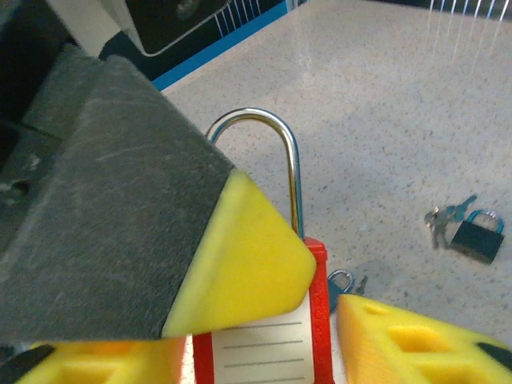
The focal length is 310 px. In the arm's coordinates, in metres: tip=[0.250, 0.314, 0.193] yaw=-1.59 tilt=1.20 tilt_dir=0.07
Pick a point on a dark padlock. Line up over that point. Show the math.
Dark padlock: pixel (478, 235)
Going straight down, the gripper lands at: (261, 311)
Offset right in the picture: about 0.151 m
Offset up in the picture: about 0.112 m
Picture right, in the arm's axes = (cos(yaw), sin(yaw)) = (cos(-1.59), sin(-1.59)) = (-0.019, -1.000)
Picture up, in the arm's axes = (-sin(yaw), cos(yaw)) = (1.000, -0.019)
Move = offset right * picture right + offset up * picture up = 0.151 * (-0.019, -1.000) + 0.112 * (1.000, -0.019) = (0.109, -0.153) m
New position = tip + move = (0.250, 0.314) + (0.109, -0.153) = (0.359, 0.161) m
Distance to move = sqrt(0.109^2 + (-0.153)^2) = 0.188 m
Already lined up (within 0.02 m)? 0.188 >= 0.02, so no
